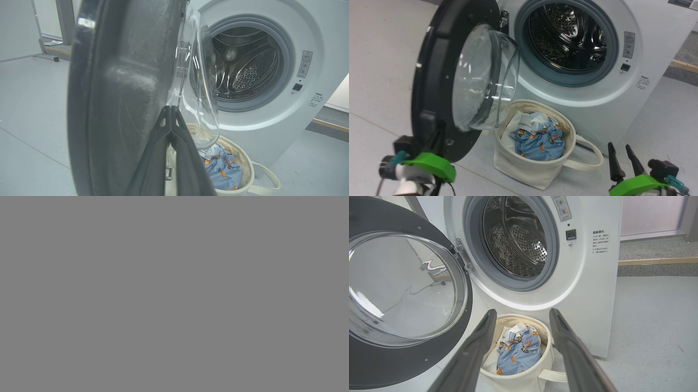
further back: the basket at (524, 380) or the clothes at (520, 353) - the clothes
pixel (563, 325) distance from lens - 81 mm
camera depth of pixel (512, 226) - 696 mm
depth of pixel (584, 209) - 255 mm
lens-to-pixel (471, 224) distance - 439 mm
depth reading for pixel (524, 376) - 337 mm
